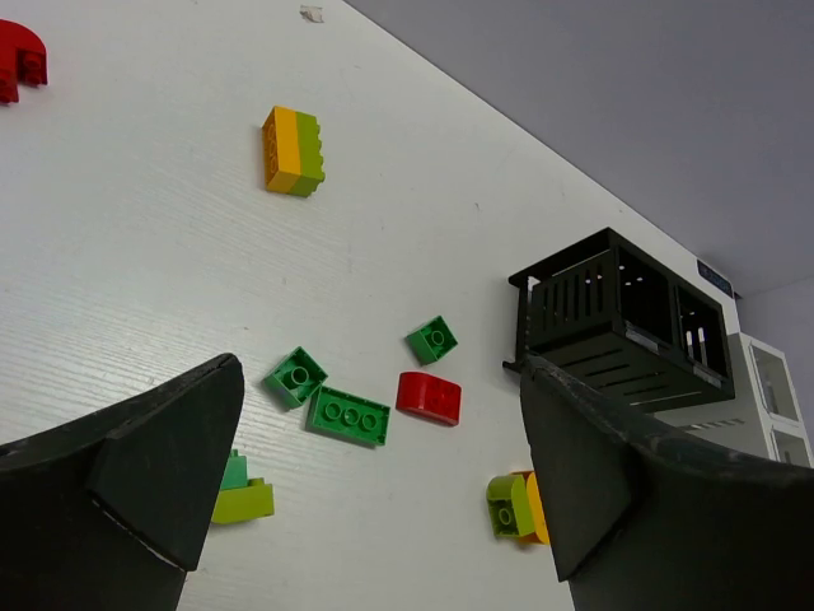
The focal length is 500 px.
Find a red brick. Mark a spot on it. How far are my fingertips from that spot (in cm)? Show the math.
Where the fingertips would meet: pixel (379, 366), depth ≈ 14.9 cm
Red brick: pixel (427, 397), depth ≈ 42.1 cm
Ahead = object depth − fingertip depth = 42.1 − 14.9 = 27.2 cm
Right of the fingertips ≈ 3.1 cm
Down from the fingertips ≈ 5.7 cm
Distance = √(ahead² + right² + down²) = √(27.2² + 3.1² + 5.7²) = 28.0 cm
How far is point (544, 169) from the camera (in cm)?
66.5
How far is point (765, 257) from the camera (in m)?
0.819
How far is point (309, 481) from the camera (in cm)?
36.3
